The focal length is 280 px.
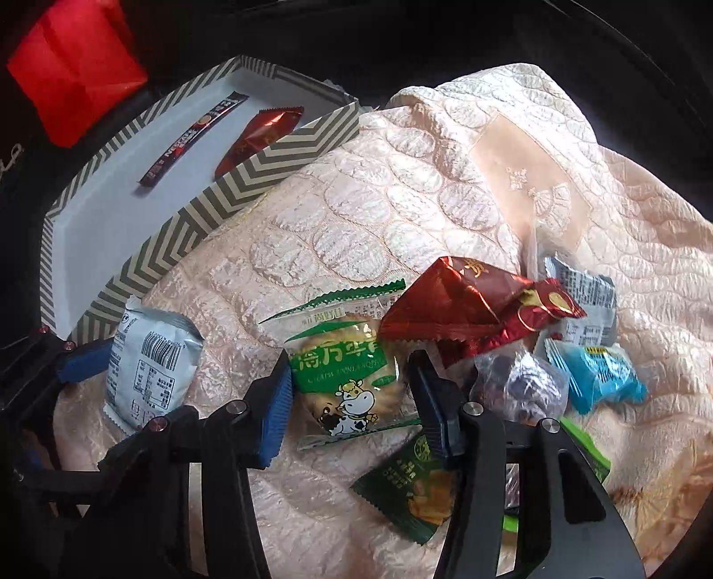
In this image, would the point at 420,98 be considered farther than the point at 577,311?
Yes

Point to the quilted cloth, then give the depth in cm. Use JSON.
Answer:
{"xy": [401, 186], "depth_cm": 17.0}

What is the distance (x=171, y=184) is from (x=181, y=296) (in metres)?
0.119

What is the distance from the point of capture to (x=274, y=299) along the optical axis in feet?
0.461

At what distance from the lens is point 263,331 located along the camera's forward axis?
134mm

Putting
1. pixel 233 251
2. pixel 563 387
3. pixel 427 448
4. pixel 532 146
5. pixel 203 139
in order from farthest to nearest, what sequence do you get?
pixel 203 139 > pixel 532 146 > pixel 233 251 > pixel 427 448 > pixel 563 387

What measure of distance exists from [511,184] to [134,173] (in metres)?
0.367

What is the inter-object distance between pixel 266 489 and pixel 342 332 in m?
0.095

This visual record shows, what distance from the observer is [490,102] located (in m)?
0.200

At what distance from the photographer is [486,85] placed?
0.226 m

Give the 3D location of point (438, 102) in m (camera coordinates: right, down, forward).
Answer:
(0.078, -0.173, 0.199)

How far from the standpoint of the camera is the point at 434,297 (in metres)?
0.102

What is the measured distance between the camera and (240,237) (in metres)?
0.159

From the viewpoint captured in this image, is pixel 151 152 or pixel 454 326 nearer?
pixel 454 326

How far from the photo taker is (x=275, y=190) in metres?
0.175

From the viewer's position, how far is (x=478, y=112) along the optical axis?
0.195 m

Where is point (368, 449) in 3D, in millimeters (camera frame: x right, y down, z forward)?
(7, 76, 116)

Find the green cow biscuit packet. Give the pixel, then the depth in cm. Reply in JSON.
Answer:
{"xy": [342, 355], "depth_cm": 9.9}

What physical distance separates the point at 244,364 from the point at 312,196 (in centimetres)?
10.7
